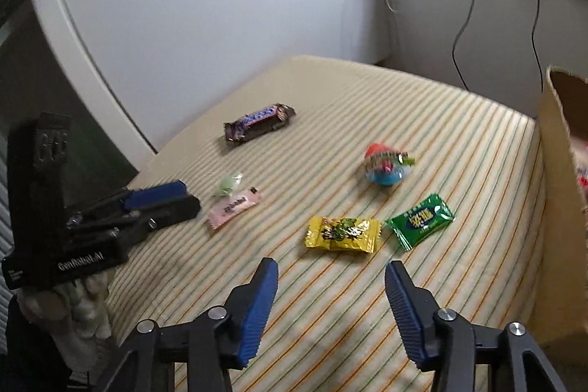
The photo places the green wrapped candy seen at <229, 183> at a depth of 9.0 inches.
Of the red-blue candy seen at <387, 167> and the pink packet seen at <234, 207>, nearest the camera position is the red-blue candy.
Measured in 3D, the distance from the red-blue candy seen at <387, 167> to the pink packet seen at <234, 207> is 5.1 inches.
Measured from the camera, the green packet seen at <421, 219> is 6.3 inches away.
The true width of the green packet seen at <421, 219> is 0.9 inches.
